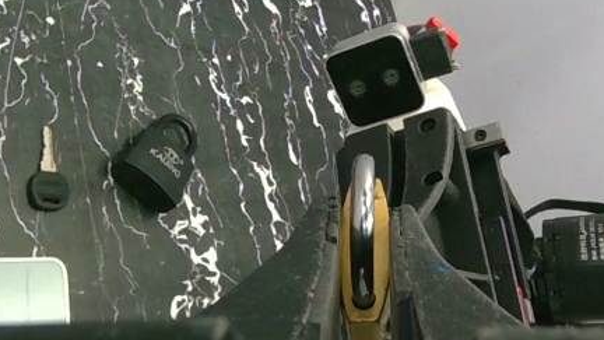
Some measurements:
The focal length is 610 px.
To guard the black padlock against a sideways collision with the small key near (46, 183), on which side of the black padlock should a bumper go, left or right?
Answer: left
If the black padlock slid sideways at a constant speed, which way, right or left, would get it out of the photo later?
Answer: right
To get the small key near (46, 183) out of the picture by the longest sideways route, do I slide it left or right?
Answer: right
